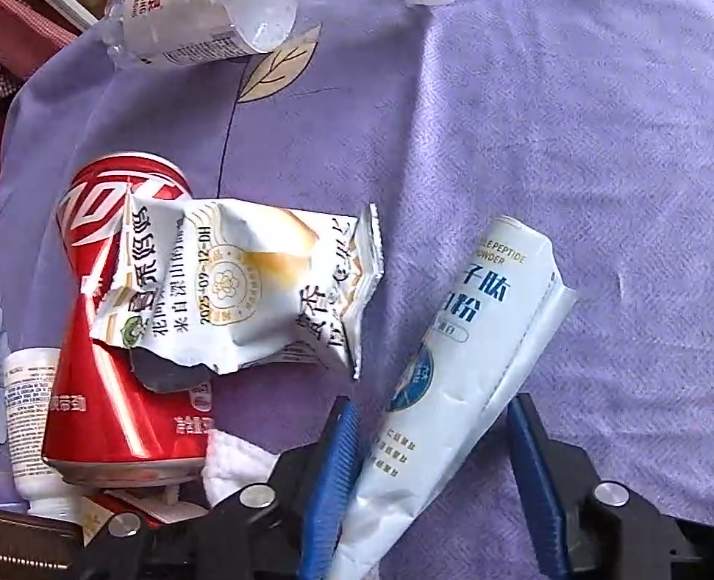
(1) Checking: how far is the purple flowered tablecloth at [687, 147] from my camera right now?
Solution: Approx. 11.6 centimetres
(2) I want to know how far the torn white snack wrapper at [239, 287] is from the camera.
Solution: Approx. 12.8 centimetres
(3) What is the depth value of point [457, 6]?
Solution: Approx. 16.5 centimetres
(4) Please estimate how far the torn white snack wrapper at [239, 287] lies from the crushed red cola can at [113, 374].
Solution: Approx. 4.9 centimetres
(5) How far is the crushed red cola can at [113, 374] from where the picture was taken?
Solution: Approx. 12.3 centimetres
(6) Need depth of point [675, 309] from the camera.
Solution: Approx. 10.8 centimetres
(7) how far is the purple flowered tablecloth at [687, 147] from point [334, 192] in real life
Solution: Approx. 12.6 centimetres
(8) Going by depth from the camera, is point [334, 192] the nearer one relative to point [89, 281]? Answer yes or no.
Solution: No
